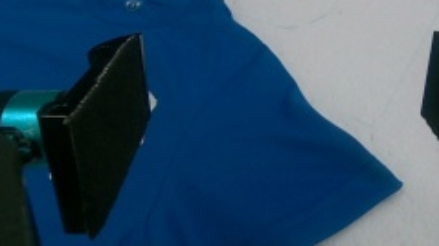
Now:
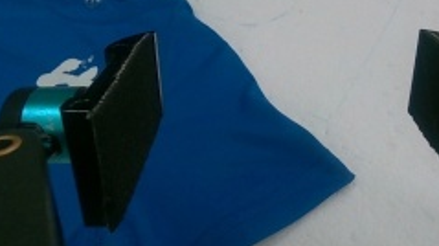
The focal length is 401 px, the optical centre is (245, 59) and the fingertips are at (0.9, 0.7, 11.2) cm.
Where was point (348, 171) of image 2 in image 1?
[396, 178]
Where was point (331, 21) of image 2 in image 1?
[372, 22]
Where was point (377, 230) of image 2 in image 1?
[428, 240]
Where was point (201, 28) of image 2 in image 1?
[240, 31]
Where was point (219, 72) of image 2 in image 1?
[259, 76]
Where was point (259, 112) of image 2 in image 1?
[301, 118]
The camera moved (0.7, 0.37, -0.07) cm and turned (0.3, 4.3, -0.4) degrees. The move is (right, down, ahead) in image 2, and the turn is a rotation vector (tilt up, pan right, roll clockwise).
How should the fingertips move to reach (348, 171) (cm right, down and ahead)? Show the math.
Match in image 1: (396, 178)
Lens distortion: small
Corrected for the turn = (396, 178) rotated by (-0.3, -4.3, 0.4) degrees = (362, 178)
Disparity in x = 362 − 348 = 14 px
Pixels from centre = 362 − 245 = 117 px
Depth = (focal length × move right − pixels from centre × move ahead) ÷ disparity = (401 × 0.7 − 117 × (-0.07)) ÷ 14 = (280.7 − (-8.19)) ÷ 14 = 288.89 ÷ 14 = 20.6 cm
Right of the camera = (x − centre x) × depth ÷ focal length = (348 − 245) × 20.6 ÷ 401 = 5.3 cm
Down from the camera = (y − centre y) × depth ÷ focal length = (171 − 59) × 20.6 ÷ 401 = 5.8 cm
From the fingertips = (right, down, depth) − fingertips = (5.3, 5.8, 20.6) − (0.9, 0.7, 11.2) = (4.4, 5.1, 9.4) cm
Between the fingers? no
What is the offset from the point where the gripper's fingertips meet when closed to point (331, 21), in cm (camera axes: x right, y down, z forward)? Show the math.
Match in image 1: (372, 22)
Lens distortion: small
Corrected for the turn = (372, 22) rotated by (-0.3, -4.3, 0.4) degrees = (340, 26)
Disparity in x = 340 − 331 = 9 px, too small to triangulate
Depth by eye ≈ 29.9 cm
Right of the camera = (x − centre x) × depth ÷ focal length = (331 − 245) × 29.9 ÷ 401 = 6.4 cm
Down from the camera = (y − centre y) × depth ÷ focal length = (21 − 59) × 29.9 ÷ 401 = -2.8 cm
From the fingertips = (right, down, depth) − fingertips = (6.4, -2.8, 29.9) − (0.9, 0.7, 11.2) = (5.5, -3.5, 18.7) cm
Between the fingers? no
